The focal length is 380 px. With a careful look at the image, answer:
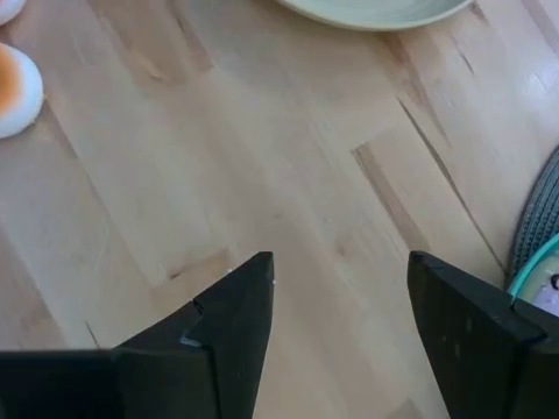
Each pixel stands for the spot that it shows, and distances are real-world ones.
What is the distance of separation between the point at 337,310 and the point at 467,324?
133 mm

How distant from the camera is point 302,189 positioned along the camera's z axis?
0.704 feet

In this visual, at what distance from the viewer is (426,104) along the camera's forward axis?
22.8 cm

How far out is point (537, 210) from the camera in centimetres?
22.1

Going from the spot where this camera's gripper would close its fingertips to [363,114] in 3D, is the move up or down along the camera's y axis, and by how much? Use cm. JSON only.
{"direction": "up", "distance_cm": 7.6}

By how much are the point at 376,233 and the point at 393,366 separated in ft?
0.24

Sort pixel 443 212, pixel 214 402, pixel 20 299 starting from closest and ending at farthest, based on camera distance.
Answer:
pixel 214 402
pixel 20 299
pixel 443 212

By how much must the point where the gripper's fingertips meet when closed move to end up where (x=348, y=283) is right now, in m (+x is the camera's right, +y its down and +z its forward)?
(0.018, 0.022, 0.101)

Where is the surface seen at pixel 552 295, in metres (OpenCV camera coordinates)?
(0.137, 0.043, 0.177)

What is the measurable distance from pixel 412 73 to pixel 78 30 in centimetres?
19.4

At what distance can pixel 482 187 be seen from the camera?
22.2cm

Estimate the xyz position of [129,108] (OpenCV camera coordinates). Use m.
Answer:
(-0.081, -0.055, 0.215)

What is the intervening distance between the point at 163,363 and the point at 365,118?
0.20 metres

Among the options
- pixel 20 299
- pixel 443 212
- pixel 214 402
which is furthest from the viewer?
pixel 443 212

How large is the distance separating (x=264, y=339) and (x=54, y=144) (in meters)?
0.17

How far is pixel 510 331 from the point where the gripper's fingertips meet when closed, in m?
0.05

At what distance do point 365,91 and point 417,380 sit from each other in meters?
0.17

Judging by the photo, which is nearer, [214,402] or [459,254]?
[214,402]

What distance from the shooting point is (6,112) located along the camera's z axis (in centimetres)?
19.3

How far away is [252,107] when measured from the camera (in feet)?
0.72

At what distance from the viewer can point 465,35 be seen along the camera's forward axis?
237mm

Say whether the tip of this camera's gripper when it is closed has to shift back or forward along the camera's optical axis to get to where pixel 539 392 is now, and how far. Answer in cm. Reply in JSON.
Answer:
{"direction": "back", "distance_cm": 5.2}

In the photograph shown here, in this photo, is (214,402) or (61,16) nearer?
(214,402)

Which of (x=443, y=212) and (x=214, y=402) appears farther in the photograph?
(x=443, y=212)

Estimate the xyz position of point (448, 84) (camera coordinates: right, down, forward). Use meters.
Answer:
(0.107, -0.079, 0.231)

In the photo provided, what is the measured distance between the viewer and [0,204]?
7.99 inches

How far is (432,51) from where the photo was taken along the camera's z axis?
0.23m
